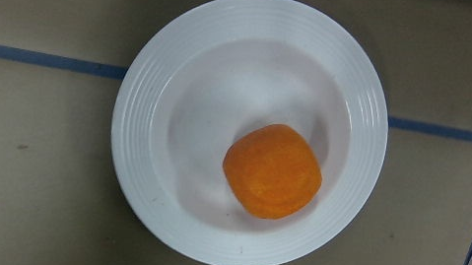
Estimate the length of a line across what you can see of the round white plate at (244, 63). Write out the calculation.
Real size ≈ 22.1 cm
Edge pixels: (112, 131), (386, 131)
Apparent size = 386 - 112 = 274 px
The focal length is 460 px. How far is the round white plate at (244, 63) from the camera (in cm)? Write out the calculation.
Distance = focal length × real size / apparent size = 460 × 22.1 / 274 = 37.1 cm
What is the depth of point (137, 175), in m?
0.361
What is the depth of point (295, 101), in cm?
38.5
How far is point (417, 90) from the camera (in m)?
0.406
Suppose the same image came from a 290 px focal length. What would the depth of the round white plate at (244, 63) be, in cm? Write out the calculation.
Distance = focal length × real size / apparent size = 290 × 22.1 / 274 = 23.4 cm
